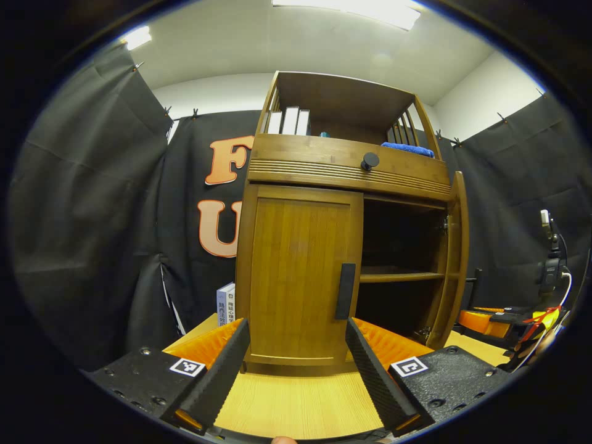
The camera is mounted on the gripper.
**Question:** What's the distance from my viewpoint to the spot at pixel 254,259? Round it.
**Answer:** 16 in

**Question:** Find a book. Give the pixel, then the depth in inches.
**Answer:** 224,303, 24 in

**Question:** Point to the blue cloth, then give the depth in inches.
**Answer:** 409,148, 20 in

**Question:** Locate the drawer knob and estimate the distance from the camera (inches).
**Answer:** 369,161, 16 in

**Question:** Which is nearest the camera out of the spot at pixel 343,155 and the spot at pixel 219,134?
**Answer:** The spot at pixel 343,155

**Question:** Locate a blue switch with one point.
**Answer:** The camera can't see the blue switch from here.

